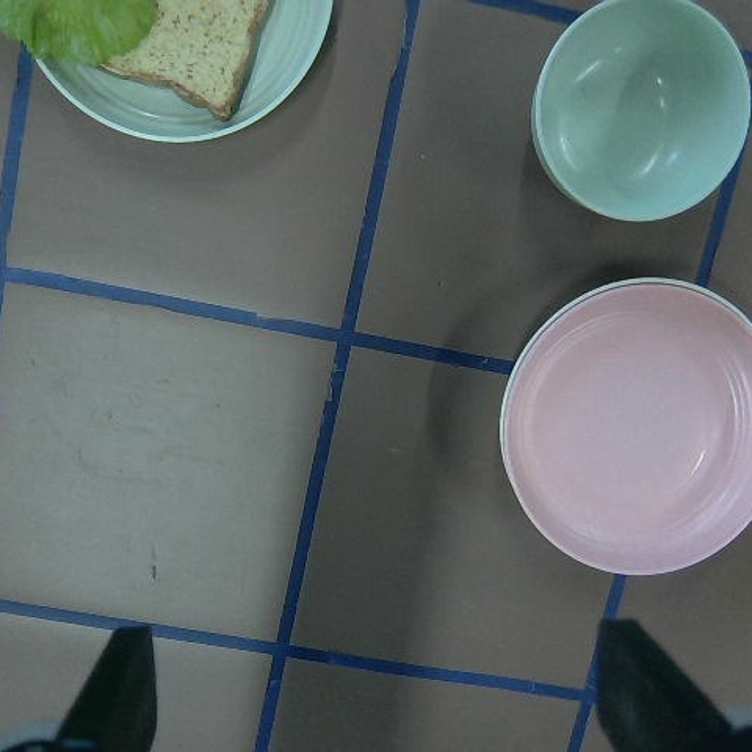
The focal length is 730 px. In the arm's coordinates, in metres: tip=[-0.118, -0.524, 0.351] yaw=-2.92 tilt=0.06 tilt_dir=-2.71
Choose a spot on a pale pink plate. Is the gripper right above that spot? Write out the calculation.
Pale pink plate: at (646, 415)
Spot straight below the gripper: (308, 408)
Offset right in the picture ~ 0.245 m
Offset up in the picture ~ -0.011 m
Picture right, in the arm's axes = (cos(yaw), sin(yaw)) = (cos(-2.92), sin(-2.92)) = (-0.976, -0.220)
Picture up, in the arm's axes = (-sin(yaw), cos(yaw)) = (0.220, -0.976)
Move = offset right * picture right + offset up * picture up = 0.245 * (-0.976, -0.220) + (-0.011) * (0.220, -0.976) = (-0.242, -0.043) m
Goal = tip + move = (-0.118, -0.524) + (-0.242, -0.043) = (-0.360, -0.567) m
Length of the move = sqrt((-0.242)**2 + (-0.043)**2) = 0.246 m
Lined up (within 0.02 m)? 0.246 >= 0.02, so no
